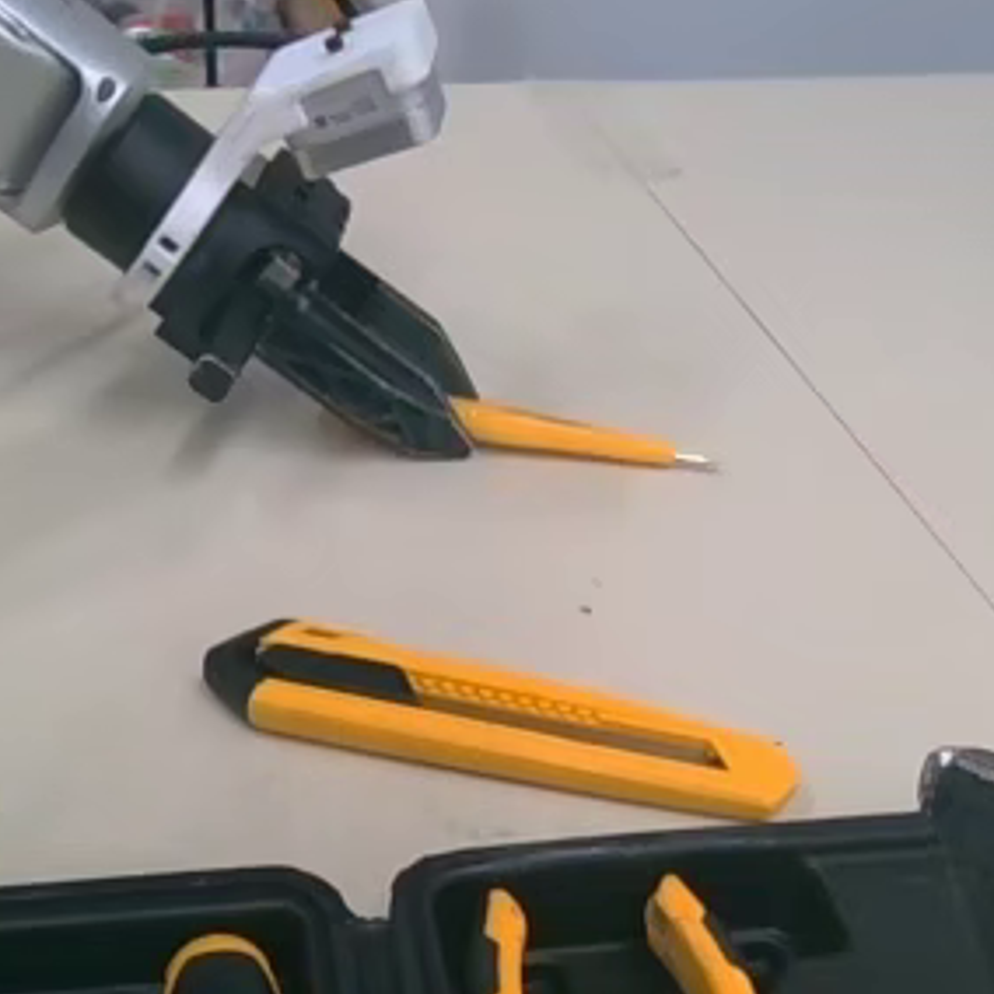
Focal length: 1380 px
The distance between the lens and the yellow utility knife at <302, 680> is 13.0 inches.
Physically, the yellow utility knife at <302, 680> is about 5.5 inches in length.
